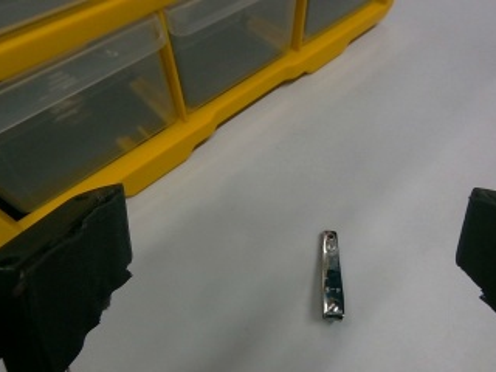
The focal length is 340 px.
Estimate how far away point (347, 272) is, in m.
0.21
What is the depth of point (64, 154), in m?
0.19
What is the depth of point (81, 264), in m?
0.07
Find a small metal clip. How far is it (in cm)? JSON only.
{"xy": [330, 268], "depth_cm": 20.1}
